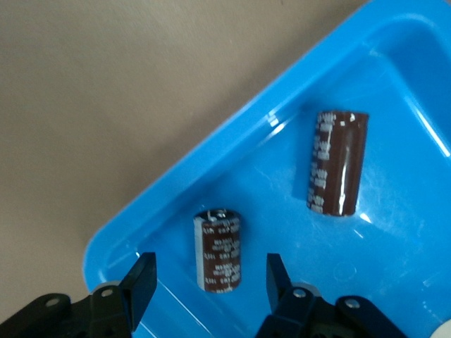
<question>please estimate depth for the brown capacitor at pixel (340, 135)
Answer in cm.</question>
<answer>15.3</answer>
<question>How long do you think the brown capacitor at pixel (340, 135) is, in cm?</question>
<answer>5.9</answer>
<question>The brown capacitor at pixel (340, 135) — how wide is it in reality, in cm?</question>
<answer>2.7</answer>
